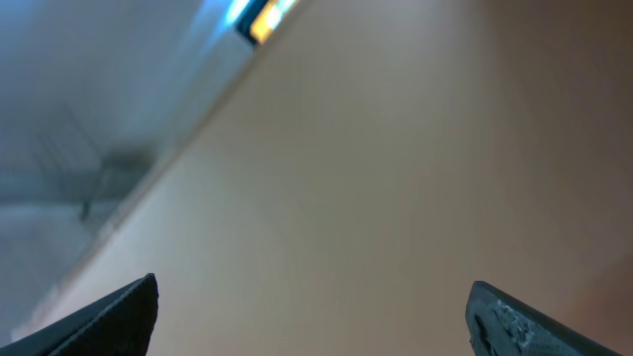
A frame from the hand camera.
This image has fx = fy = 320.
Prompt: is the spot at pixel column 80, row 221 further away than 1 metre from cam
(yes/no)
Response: yes

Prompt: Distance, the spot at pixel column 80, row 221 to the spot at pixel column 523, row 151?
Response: 2.97 metres

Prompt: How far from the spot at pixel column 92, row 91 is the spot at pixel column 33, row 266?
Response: 1.59 metres

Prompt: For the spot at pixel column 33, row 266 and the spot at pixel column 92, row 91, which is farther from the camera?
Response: the spot at pixel column 33, row 266

